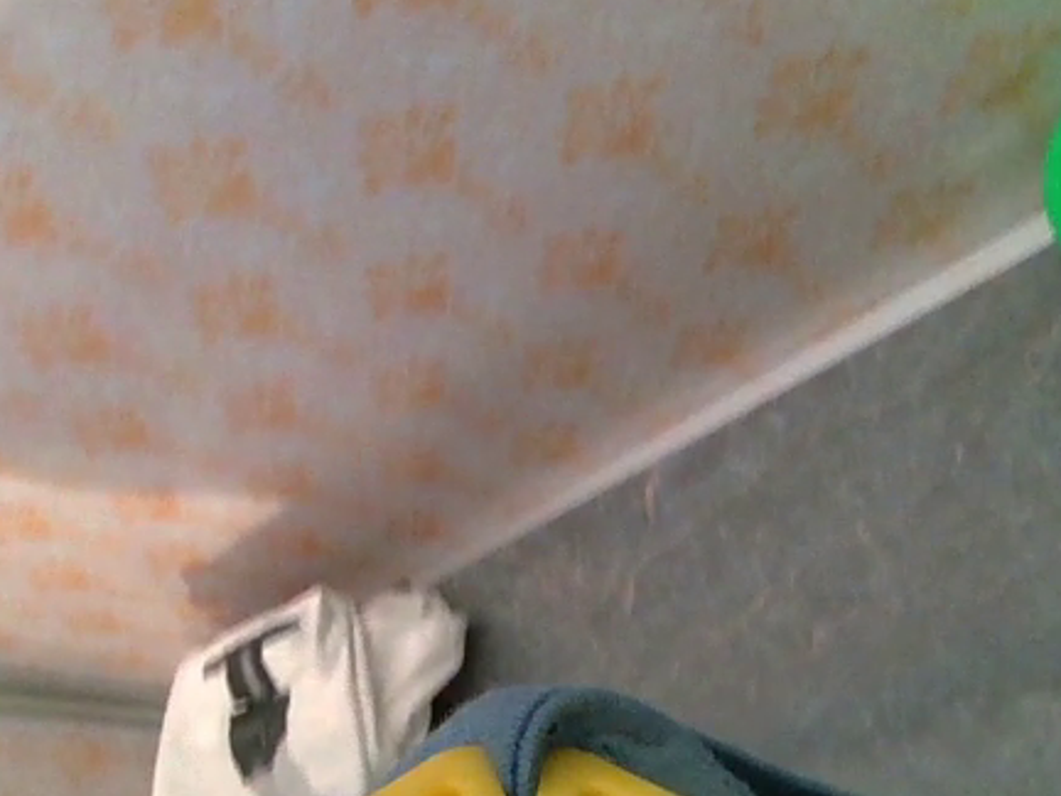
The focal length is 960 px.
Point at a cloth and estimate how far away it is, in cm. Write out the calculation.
Position in the image: (291, 716)
Edge pixels: (152, 794), (461, 621)
Apparent size = √((461 - 152)² + (794 - 621)²) = 354 px
Physical size ≈ 26.5 cm
Distance = focal length · physical size / apparent size = 960 · 26.5 / 354 = 71.9 cm
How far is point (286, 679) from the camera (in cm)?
67.5
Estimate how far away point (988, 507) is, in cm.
49.3
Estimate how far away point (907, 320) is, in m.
0.56
